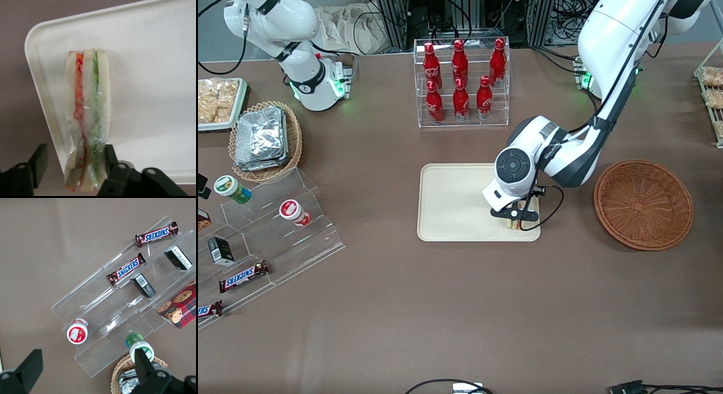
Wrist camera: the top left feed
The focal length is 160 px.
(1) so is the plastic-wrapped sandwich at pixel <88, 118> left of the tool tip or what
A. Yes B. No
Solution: B
